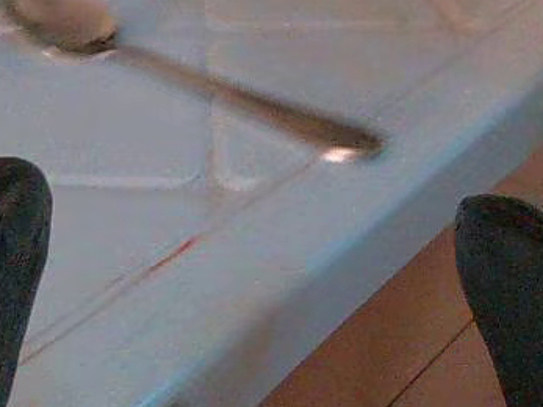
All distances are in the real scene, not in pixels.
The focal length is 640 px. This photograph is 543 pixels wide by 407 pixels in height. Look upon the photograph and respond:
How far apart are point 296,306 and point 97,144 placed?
8.1cm

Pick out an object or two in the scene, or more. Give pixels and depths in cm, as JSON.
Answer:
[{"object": "spoon", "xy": [158, 66], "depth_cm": 22.8}]

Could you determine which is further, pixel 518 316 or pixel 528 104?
pixel 528 104

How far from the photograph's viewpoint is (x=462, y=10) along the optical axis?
0.855 feet

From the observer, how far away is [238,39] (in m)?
0.242

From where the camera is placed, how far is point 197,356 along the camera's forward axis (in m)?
0.144

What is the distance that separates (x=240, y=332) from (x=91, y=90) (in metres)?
0.111

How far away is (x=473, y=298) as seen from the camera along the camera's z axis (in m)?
0.101

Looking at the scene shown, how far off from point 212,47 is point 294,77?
0.038 meters

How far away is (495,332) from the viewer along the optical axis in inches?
3.71

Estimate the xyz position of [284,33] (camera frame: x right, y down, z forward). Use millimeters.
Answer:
(4, -66, 246)

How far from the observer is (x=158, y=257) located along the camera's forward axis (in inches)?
6.43

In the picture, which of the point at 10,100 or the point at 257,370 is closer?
the point at 257,370

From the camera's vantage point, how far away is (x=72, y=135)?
20.1 cm

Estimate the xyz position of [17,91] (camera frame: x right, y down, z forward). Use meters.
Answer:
(-0.091, -0.040, 0.219)

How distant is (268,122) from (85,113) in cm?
6.2

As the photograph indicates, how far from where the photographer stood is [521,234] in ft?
0.298

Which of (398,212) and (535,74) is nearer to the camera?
(398,212)
